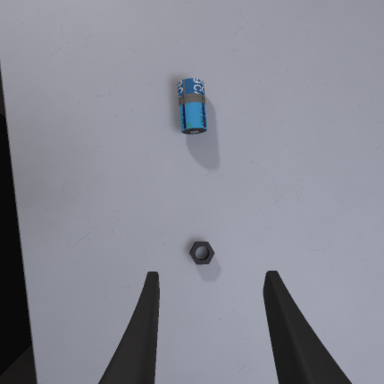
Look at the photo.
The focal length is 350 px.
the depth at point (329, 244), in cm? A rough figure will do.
Its depth is about 44 centimetres.

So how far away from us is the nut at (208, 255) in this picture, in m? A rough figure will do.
I'd estimate 0.42 metres.

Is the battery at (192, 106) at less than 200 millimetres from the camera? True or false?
false

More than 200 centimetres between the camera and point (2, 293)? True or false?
false

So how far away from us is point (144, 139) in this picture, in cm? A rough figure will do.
43 centimetres, roughly.

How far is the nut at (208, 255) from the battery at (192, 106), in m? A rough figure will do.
About 0.18 metres, straight-line.

